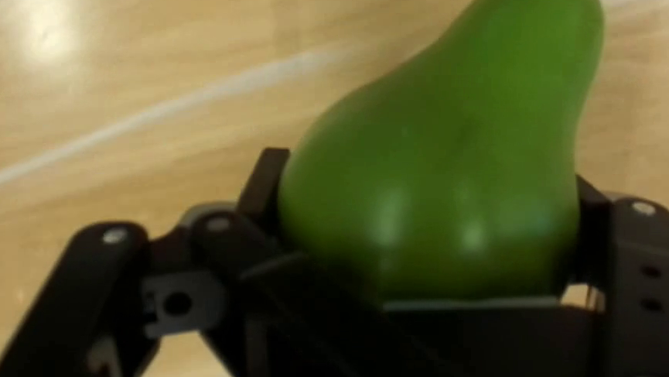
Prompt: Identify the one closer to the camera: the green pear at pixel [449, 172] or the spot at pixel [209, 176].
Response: The green pear at pixel [449, 172] is in front.

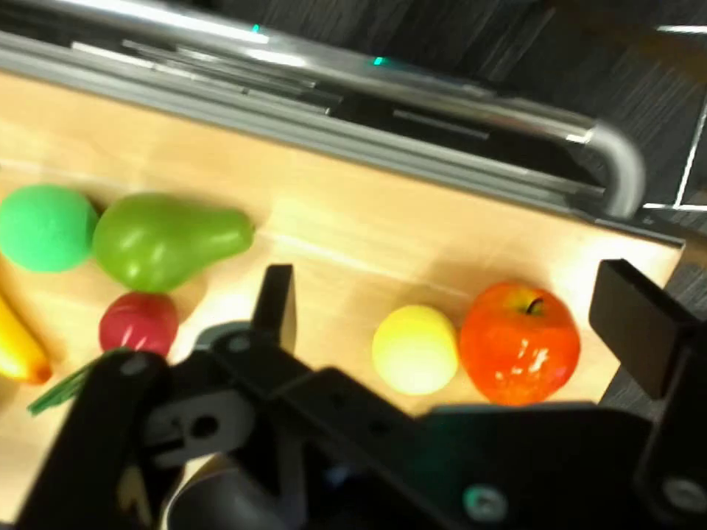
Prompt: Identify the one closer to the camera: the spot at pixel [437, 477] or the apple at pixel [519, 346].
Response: The spot at pixel [437, 477] is in front.

